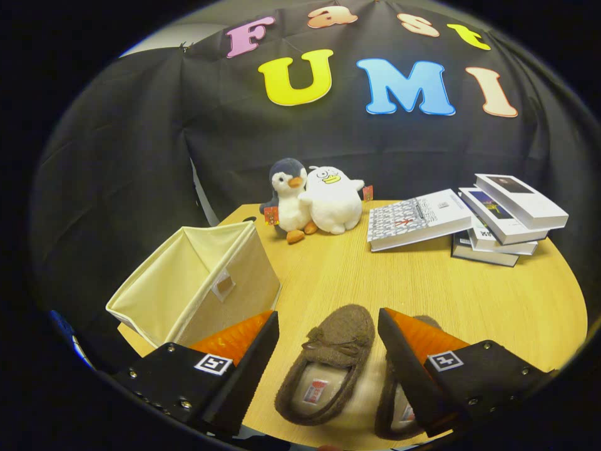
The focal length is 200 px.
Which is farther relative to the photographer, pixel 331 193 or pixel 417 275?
pixel 331 193

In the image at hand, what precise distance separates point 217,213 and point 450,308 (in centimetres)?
113.3

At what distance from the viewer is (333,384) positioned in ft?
0.655

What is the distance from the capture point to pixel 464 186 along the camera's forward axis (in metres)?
0.610

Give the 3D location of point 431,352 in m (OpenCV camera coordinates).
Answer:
(0.062, 0.072, 0.067)

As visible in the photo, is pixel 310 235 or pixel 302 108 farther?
pixel 302 108

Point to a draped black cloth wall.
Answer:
(128,156)

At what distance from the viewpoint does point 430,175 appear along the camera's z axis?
651 millimetres

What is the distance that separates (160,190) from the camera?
0.801 m

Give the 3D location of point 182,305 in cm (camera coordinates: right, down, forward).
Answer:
(-24.5, 17.9, 33.5)

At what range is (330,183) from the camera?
51.4 centimetres

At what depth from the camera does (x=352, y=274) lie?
1.306ft

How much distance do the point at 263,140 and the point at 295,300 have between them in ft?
2.413

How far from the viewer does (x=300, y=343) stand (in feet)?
0.926

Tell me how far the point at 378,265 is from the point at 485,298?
24.1 cm

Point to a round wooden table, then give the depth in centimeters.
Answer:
(485, 301), 22.6 centimeters

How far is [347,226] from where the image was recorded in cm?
53.5

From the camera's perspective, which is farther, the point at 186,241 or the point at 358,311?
the point at 186,241

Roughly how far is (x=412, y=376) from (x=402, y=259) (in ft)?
1.212
